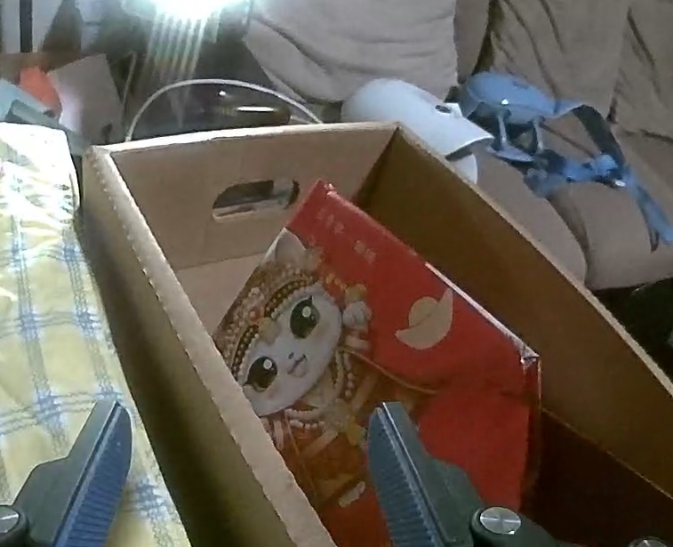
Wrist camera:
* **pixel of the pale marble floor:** not visible
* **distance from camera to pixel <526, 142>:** 39.2 inches
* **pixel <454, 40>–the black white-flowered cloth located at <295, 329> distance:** no black white-flowered cloth visible
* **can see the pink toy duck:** no
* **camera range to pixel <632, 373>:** 11.5 inches
